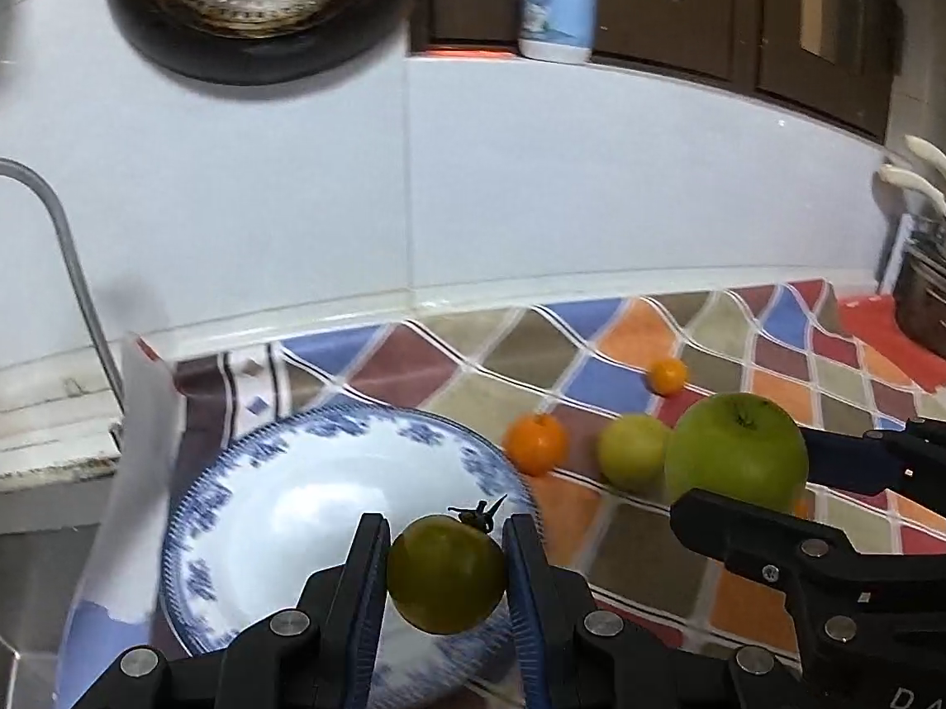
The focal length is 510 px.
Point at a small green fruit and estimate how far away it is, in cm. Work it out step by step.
Position in the image: (632, 444)
Edge pixels: (625, 490), (637, 414)
Span in pixels = sqrt((637 - 625)^2 + (490 - 414)^2) = 77 px
True span ≈ 4.8 cm
Distance = focal length * true span / span in pixels = 510 * 4.8 / 77 = 31.8 cm
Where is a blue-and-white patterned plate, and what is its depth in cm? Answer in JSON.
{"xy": [269, 515], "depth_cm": 29.2}
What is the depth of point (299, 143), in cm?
31.7
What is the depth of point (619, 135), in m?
0.371
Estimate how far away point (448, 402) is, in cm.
38.9
